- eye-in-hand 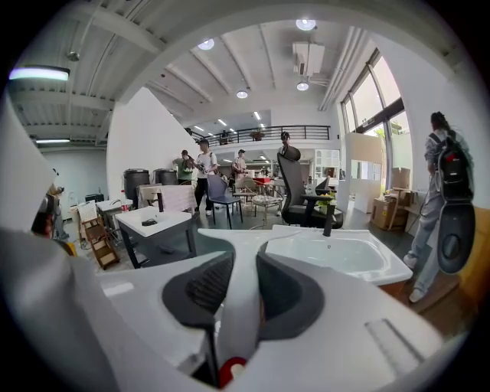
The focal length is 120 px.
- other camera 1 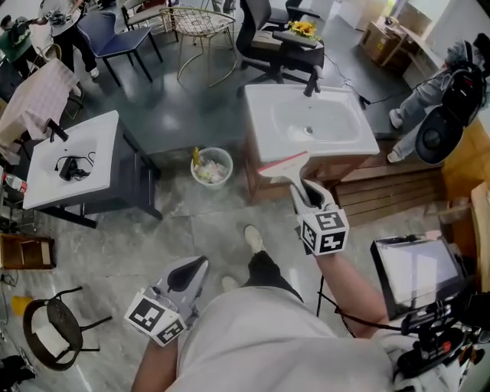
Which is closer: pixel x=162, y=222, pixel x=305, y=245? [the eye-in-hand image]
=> pixel x=305, y=245
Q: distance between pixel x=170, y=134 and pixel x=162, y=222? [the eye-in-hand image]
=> approx. 3.80 m
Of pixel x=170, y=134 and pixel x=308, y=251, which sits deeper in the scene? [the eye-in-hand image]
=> pixel x=170, y=134
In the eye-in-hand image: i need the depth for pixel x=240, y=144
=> approx. 6.21 m
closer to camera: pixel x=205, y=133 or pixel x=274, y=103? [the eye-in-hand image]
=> pixel x=274, y=103
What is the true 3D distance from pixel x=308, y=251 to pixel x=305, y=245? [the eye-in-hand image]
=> approx. 0.03 m
